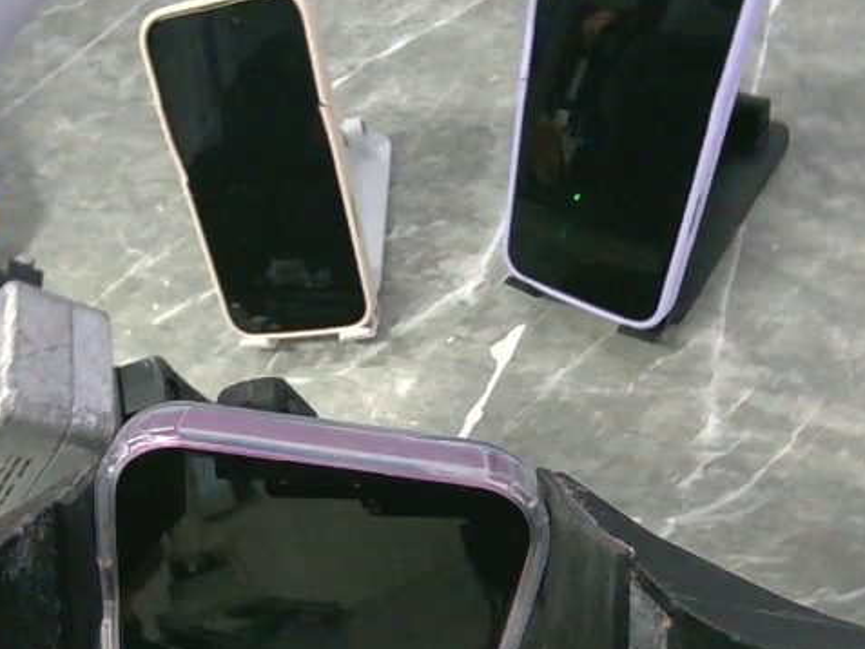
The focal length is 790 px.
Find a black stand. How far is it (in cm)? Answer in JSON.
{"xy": [757, 142], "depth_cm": 35.4}
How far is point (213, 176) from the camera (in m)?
0.347
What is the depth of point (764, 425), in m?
0.306
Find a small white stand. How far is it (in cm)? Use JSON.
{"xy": [367, 144], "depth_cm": 43.0}
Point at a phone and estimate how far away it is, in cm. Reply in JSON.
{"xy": [644, 26], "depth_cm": 25.3}
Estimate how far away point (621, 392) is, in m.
0.331
